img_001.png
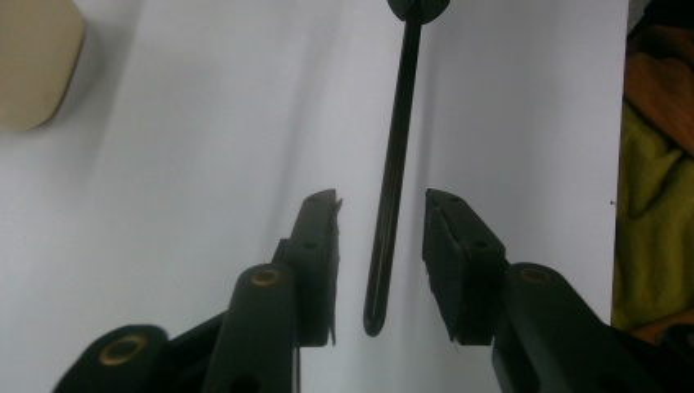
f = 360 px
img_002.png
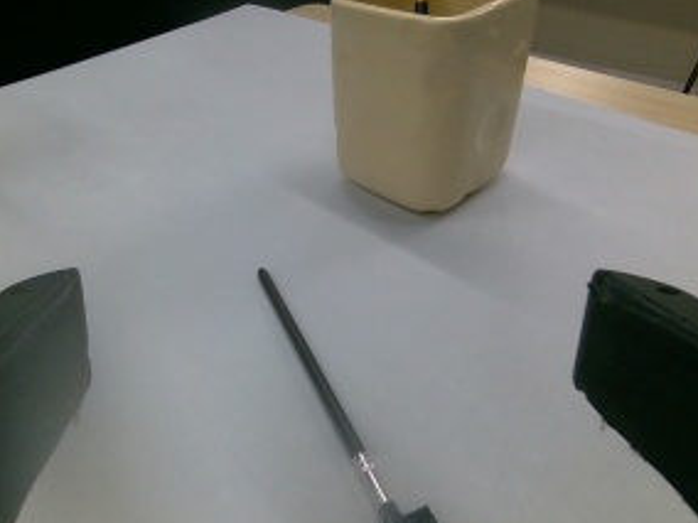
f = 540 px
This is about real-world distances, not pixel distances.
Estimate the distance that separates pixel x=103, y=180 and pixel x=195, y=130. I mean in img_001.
5.5 centimeters
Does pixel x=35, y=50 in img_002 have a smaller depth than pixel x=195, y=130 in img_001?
No
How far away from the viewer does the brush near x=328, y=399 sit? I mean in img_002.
21.8 centimeters
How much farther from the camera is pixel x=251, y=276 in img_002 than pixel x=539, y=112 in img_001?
8.0 centimeters
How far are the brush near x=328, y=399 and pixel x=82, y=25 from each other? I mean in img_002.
74.3 centimeters
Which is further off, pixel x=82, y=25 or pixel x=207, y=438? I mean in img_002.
Pixel x=82, y=25
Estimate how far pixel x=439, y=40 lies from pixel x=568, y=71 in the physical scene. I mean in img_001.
7.6 centimeters
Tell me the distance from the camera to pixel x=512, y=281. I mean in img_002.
27.0 centimeters
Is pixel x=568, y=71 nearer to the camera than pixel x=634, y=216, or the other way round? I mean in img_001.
Pixel x=568, y=71
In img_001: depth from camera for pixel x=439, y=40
20.7 centimeters
